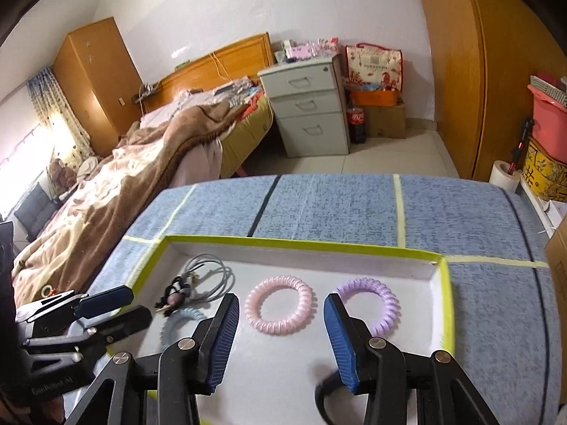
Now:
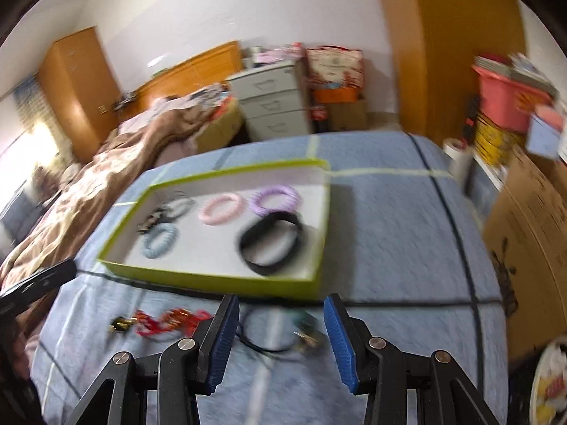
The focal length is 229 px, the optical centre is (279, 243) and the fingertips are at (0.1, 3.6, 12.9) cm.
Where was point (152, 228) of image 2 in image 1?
[172, 313]
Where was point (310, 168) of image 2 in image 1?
[414, 261]
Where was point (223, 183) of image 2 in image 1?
[279, 254]
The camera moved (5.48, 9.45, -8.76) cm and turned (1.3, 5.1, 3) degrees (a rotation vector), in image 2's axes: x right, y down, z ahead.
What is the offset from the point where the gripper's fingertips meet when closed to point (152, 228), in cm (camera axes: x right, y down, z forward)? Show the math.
Same point in image 1: (172, 313)
Lens distortion: too large to triangulate
Estimated depth: about 27.2 cm
Right of the camera: about -17.0 cm
Down from the camera: about -1.9 cm
From the fingertips = (right, down, depth) - fingertips = (-17.0, -1.9, 27.2) - (0.1, 3.6, 12.9) = (-17.1, -5.5, 14.3) cm
Is that point where the fingertips would close? no
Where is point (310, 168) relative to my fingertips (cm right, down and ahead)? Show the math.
Same point in image 1: (414, 261)
Lens distortion: noticeable, but triangulation still works here
Corrected for the turn = (414, 261) rotated by (-1.3, -5.1, -3) degrees = (389, 259)
Parallax in y = 259 - 168 = 91 px
Pixels from centre = 259 - 243 = 16 px
Depth = (focal length * move down - pixels from centre * move ahead) / parallax = (229 * 9.45 - 16 * (-8.76)) / 91 = (2164.05 - (-140.16)) / 91 = 2304.21 / 91 = 25.3 cm
Right of the camera: about 3.6 cm
Down from the camera: about -8.6 cm
From the fingertips = (right, down, depth) - fingertips = (3.6, -8.6, 25.3) - (0.1, 3.6, 12.9) = (3.5, -12.2, 12.4) cm
Is that point where the fingertips would close? no
